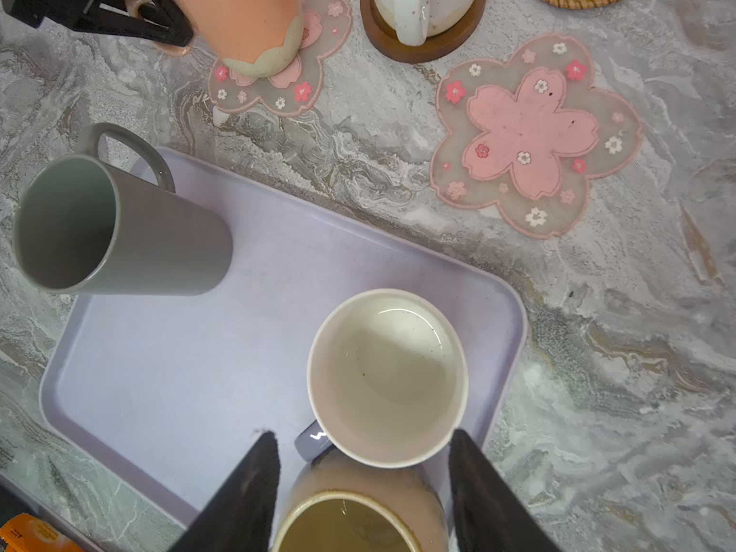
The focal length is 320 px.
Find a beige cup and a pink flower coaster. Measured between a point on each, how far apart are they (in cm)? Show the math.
Beige cup: at (341, 530), depth ≈ 22.7 cm
Pink flower coaster: at (542, 133), depth ≈ 25.3 cm
Difference in the image plane ≈ 31.3 cm
Depth difference = 25.3 - 22.7 = 2.6 cm
Total distance = √(difference in the image plane² + depth difference²) = √(31.3² + 2.6²) = 31.4 cm
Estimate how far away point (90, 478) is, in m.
0.30
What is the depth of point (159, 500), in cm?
27.3
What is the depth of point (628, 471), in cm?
21.9
